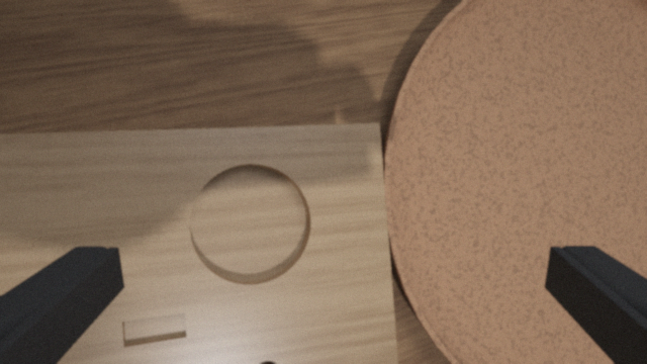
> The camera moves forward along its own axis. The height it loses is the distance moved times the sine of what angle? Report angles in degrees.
73°.
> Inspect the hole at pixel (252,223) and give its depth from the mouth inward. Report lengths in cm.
0.7 cm.
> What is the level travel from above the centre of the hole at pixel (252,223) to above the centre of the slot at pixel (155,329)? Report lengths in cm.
4.7 cm.
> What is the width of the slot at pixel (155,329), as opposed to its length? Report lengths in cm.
0.8 cm.
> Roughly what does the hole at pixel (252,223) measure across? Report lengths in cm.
4.3 cm.
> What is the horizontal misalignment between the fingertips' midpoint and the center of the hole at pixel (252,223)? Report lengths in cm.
1.6 cm.
